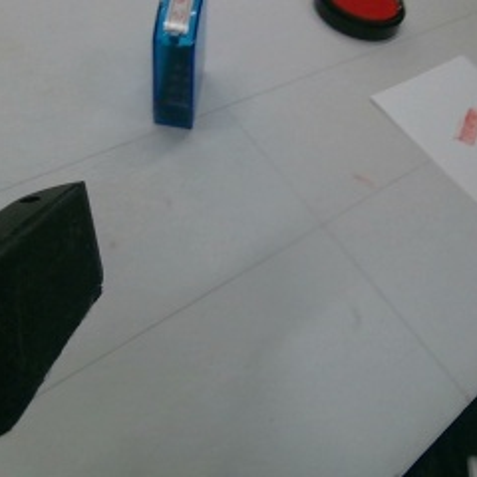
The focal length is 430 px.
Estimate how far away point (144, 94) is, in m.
0.24
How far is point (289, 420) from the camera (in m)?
0.17
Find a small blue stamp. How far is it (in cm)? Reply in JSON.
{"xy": [179, 64], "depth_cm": 19.7}
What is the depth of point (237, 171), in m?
0.23
